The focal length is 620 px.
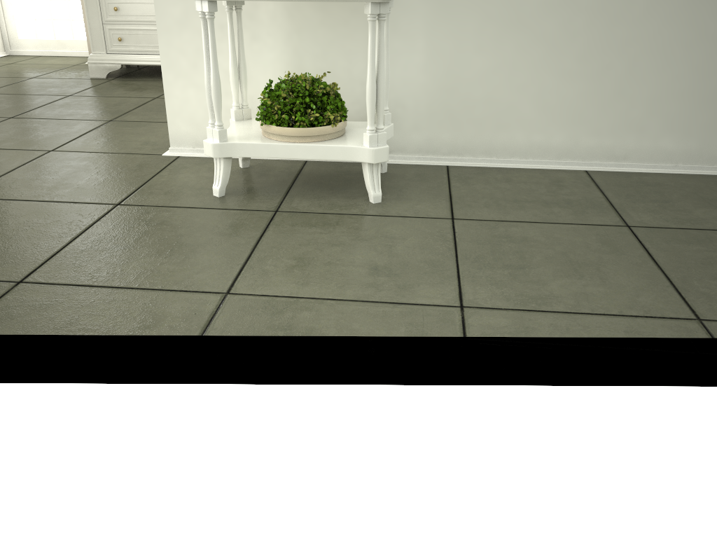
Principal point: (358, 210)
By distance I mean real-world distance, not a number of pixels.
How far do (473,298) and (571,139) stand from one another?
1270 millimetres

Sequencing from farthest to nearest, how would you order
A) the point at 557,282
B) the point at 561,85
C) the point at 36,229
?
the point at 561,85, the point at 36,229, the point at 557,282

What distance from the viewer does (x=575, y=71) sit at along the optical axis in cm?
251

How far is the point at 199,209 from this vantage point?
2.19 m

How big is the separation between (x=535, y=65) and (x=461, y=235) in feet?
3.07

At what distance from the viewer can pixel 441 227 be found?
6.75 feet

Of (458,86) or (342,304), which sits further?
(458,86)

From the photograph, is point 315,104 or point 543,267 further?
point 315,104

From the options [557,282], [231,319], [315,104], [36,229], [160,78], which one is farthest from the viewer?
[160,78]

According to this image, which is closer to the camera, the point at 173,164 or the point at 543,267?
the point at 543,267

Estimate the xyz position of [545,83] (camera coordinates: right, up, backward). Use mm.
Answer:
(766, 523, -2537)

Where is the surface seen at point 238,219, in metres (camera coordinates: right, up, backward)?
(-0.41, -0.03, -2.11)

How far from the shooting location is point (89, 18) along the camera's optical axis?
14.7 feet

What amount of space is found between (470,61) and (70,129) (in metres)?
2.09

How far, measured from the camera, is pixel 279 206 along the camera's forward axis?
87.7 inches

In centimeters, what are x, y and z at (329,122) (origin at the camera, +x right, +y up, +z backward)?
(-11, 32, -225)

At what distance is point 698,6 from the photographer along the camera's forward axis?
237cm

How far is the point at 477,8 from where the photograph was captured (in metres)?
2.46

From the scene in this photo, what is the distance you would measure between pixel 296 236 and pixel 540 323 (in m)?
0.82

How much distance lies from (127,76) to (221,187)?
2.88 m

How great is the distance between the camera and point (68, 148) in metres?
2.90

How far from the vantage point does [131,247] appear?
1.90 m

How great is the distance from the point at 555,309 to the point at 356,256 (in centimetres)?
59
